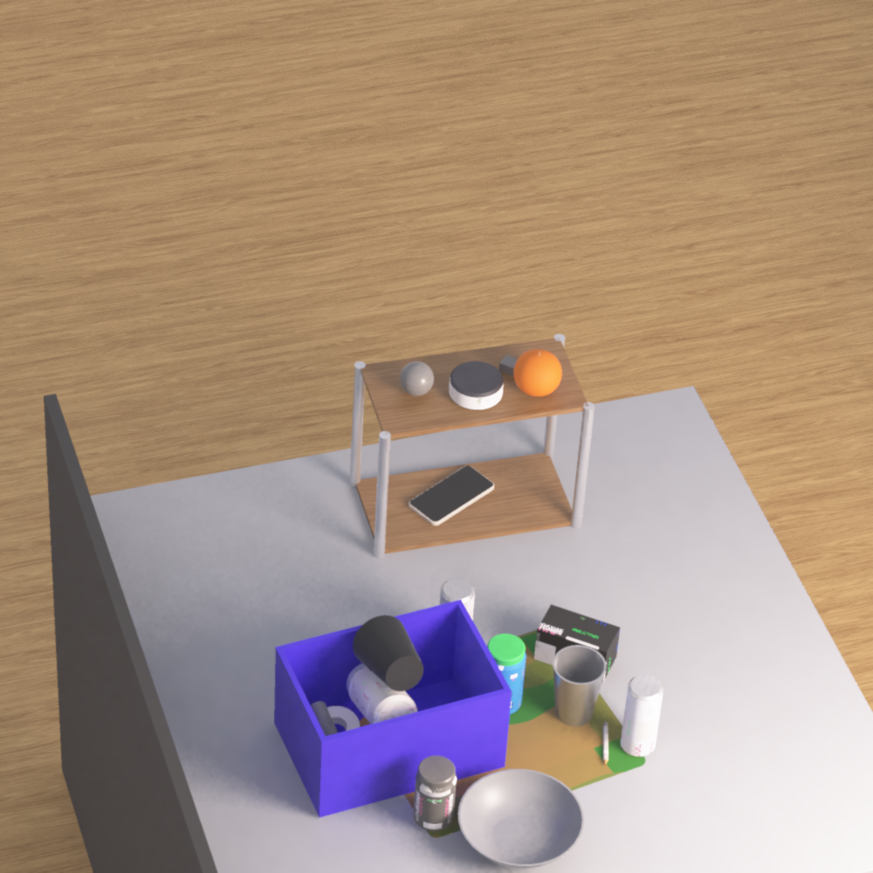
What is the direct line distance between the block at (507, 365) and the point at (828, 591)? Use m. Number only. 1.26
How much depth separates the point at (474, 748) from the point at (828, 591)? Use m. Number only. 1.31
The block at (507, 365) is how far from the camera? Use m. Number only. 5.12
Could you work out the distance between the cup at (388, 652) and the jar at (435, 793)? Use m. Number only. 0.22
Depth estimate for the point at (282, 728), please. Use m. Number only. 4.88
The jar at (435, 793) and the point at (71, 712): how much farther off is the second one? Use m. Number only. 0.74
